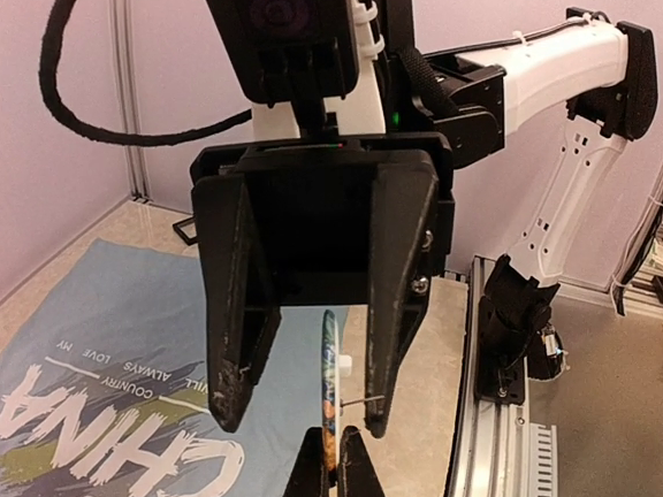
- Compute the depth of the point at x=641, y=450 in camera coordinates.
- 38.9 cm
- i need the depth for the point at x=279, y=178
- 13.2 cm
- Looking at this photo, what's the depth of the point at x=30, y=132?
- 54.1 cm
- Distance of the point at x=660, y=297 from the lens?
- 65.4 cm
- Check whether the distance from the camera to the point at x=178, y=276 is below 40 cm. True or false?
- false
- Tell me the distance from the camera to the point at x=442, y=198.
- 14.8 cm
- camera to the point at x=619, y=58 distance pls
- 27.2 cm
